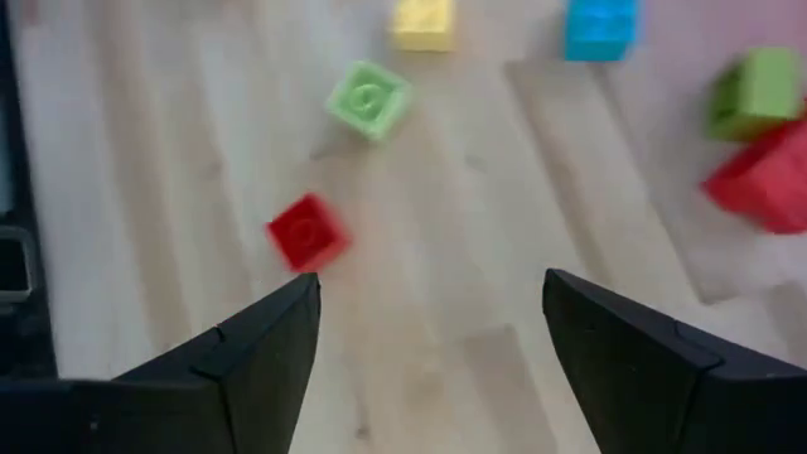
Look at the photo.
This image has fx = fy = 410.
Suppose each object is pasted where the other one was. Is the green die at (758,87) now to the right or left of the small red plastic block at (307,233)?
=> Left
Sweeping across the image from its left edge, which of the green die at (758,87) or the small red plastic block at (307,233) would the gripper draw level with first?
=> The small red plastic block
